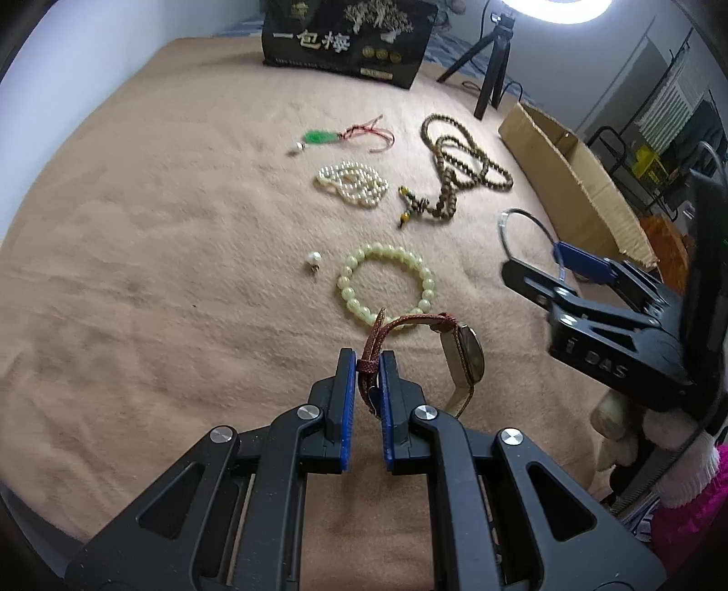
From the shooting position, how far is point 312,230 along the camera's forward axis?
0.181m

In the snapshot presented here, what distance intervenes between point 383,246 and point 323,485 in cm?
14.9

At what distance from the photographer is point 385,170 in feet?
0.736

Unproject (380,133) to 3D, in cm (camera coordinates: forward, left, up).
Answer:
(25.2, -1.5, 15.5)

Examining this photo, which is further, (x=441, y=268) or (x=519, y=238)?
(x=519, y=238)

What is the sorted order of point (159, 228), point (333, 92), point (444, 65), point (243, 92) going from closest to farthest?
point (159, 228) < point (243, 92) < point (333, 92) < point (444, 65)

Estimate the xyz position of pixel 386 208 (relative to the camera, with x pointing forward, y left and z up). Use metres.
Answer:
(0.204, -0.016, 0.059)

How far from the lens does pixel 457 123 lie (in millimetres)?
305

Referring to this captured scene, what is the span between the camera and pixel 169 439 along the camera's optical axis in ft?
0.347

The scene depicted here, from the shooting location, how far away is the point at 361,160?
22.5cm

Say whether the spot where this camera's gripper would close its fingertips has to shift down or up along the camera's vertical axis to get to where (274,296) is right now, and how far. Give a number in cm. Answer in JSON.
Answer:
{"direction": "up", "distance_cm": 2.9}

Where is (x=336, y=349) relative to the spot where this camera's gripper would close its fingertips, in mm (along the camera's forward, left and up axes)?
(21, 15, 0)

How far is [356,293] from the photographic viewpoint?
16.9 centimetres

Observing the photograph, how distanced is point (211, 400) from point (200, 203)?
0.438 feet

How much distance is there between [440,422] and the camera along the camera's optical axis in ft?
0.230

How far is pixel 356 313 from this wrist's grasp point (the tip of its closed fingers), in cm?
3.7

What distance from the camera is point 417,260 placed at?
0.184 meters

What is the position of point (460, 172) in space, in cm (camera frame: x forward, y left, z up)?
(25.3, -9.6, 11.6)

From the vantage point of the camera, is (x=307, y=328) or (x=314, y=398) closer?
(x=314, y=398)

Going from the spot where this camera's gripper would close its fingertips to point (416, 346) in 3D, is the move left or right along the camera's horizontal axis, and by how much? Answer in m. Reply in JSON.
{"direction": "right", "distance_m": 0.031}

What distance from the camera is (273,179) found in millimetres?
193

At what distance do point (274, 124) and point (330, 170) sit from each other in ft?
0.286

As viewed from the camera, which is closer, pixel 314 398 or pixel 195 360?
pixel 314 398

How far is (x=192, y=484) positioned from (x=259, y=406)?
84mm

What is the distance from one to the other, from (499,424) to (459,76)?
635 mm

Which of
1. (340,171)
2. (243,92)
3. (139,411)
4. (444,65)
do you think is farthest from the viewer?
(444,65)

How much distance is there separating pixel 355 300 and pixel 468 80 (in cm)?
58.5
